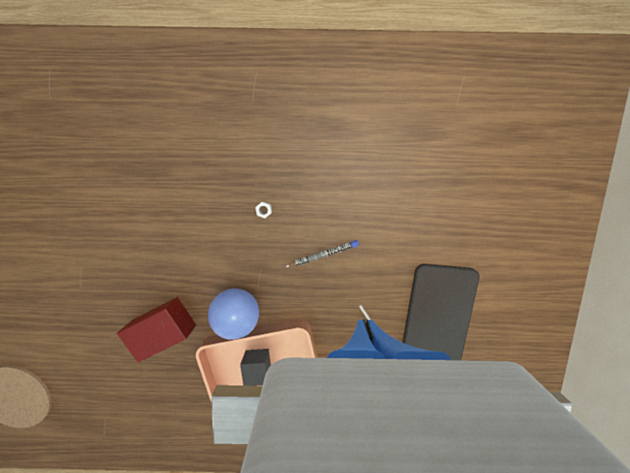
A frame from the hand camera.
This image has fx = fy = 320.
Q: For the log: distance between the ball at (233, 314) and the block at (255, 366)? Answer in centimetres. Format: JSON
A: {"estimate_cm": 8.2}
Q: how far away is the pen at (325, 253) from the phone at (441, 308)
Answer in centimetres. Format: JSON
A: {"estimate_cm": 15.7}
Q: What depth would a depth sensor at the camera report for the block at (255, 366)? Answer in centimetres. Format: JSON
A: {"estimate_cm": 37.7}
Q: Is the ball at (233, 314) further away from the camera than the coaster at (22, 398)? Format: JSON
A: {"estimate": false}
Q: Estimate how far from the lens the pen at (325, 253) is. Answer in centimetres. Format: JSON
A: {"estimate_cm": 37.1}
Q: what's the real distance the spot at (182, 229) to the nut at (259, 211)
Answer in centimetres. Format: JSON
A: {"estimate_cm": 9.5}
